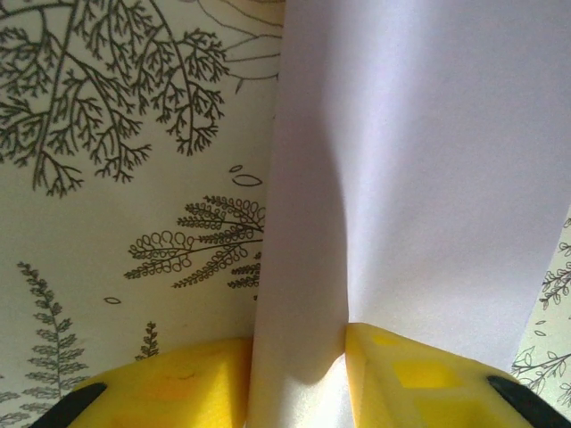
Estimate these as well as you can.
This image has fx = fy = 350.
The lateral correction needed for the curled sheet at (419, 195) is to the right.
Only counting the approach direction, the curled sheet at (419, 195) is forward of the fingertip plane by 1.1 centimeters.
